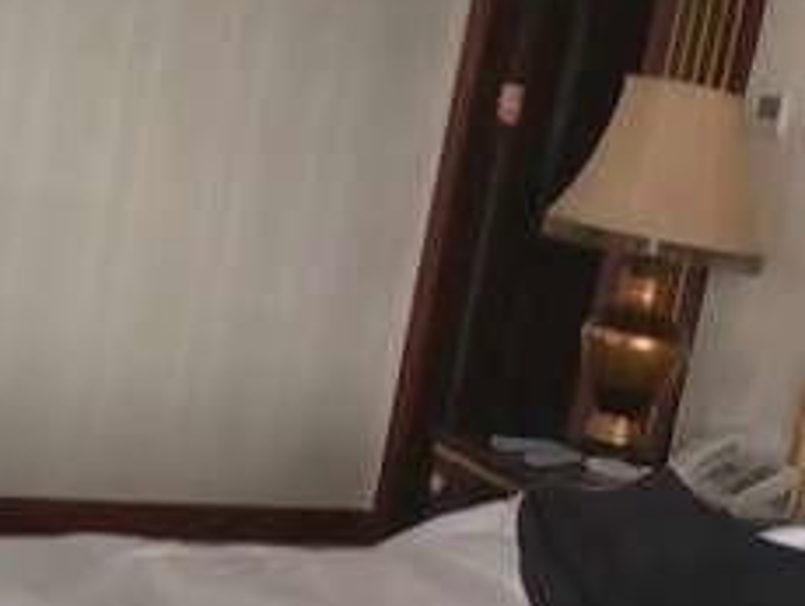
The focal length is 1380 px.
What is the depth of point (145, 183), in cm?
341.7
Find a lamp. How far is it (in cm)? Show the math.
Location: (659, 194)
Edge pixels: (583, 352), (737, 97)
Size in the image = √((737 - 583)² + (352 - 97)²) = 298 px
Actual size ≈ 56.4 cm
Distance from the camera = focal length · actual size / size in the image = 1380 · 56.4 / 298 = 261.2 cm
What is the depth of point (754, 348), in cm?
274.4
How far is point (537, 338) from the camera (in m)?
3.839
